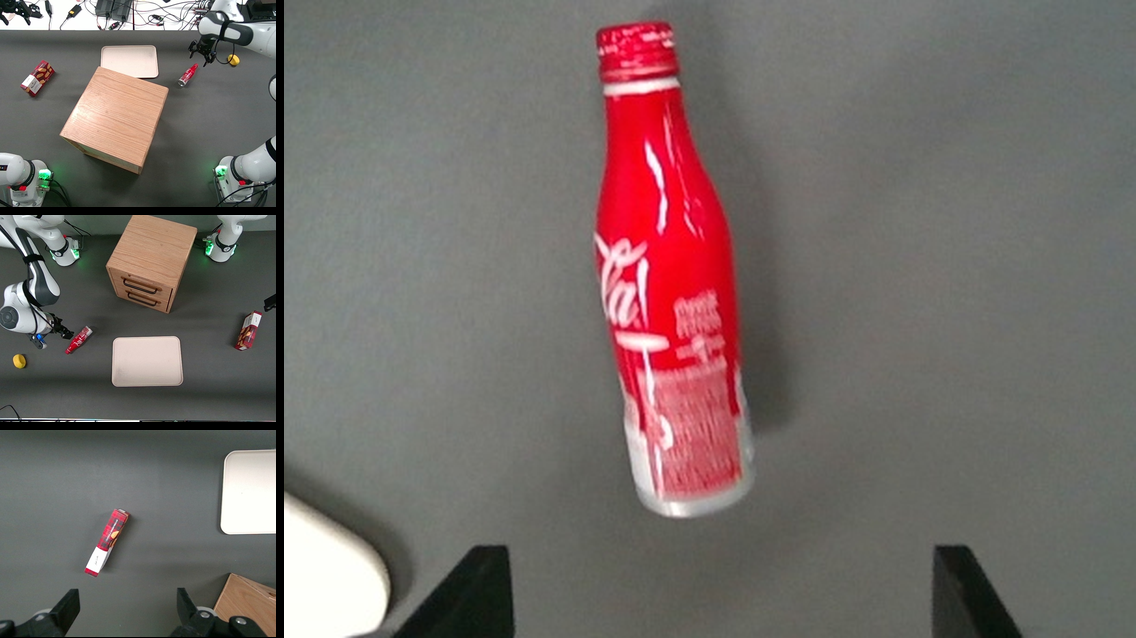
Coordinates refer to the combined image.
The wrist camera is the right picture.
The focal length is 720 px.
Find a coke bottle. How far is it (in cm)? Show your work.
Location: (671, 339)
Edge pixels: (635, 22), (696, 515)
Size in the image = √((696 - 635)² + (515 - 22)²) = 497 px
Actual size ≈ 17.9 cm
Distance = focal length · actual size / size in the image = 720 · 17.9 / 497 = 25.9 cm
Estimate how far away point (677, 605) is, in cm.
36.1
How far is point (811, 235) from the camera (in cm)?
30.5
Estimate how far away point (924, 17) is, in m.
0.28
